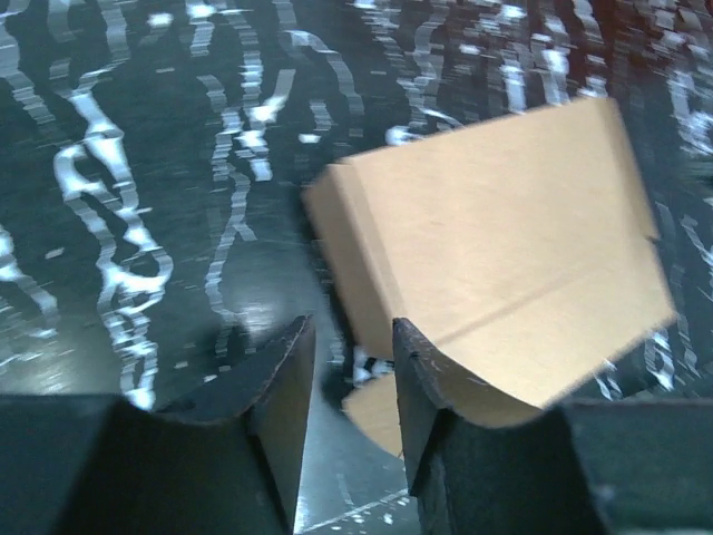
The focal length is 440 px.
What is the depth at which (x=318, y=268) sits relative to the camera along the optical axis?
0.227 m

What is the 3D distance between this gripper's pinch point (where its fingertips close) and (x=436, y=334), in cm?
5.5

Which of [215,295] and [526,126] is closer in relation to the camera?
[215,295]

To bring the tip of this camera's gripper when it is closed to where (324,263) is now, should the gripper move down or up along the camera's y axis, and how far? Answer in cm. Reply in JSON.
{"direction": "up", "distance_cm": 2.4}

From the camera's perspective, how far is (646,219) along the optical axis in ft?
0.845

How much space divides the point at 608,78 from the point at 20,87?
38.7 centimetres

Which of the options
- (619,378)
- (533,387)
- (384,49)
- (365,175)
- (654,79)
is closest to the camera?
(365,175)

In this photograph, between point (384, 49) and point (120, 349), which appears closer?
point (120, 349)

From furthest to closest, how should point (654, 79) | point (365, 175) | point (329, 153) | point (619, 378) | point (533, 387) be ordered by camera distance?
point (654, 79), point (619, 378), point (329, 153), point (533, 387), point (365, 175)

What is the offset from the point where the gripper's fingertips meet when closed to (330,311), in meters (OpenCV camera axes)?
(-0.013, 0.001, 0.077)

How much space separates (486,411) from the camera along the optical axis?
7.1 cm

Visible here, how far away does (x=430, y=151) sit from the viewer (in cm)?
20.1

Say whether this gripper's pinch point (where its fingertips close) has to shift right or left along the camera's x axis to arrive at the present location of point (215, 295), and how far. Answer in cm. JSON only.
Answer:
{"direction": "left", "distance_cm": 6.5}

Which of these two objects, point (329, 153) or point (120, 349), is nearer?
point (120, 349)

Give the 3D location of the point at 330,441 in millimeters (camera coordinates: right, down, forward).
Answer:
(-14, 86, 218)

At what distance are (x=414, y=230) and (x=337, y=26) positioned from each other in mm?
141

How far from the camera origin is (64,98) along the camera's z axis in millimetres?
190

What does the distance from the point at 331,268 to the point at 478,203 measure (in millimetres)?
80

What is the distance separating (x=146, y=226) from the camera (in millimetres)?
197

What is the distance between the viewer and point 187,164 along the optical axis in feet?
0.679

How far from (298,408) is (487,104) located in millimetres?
255

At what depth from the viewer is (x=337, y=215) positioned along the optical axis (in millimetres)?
195

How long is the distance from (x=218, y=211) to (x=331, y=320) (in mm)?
78

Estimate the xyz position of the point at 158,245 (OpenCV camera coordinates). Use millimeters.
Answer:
(-91, -12, 198)

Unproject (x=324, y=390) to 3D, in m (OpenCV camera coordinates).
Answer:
(-0.017, 0.060, 0.220)

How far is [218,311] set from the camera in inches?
8.06

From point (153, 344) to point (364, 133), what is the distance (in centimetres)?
15.7
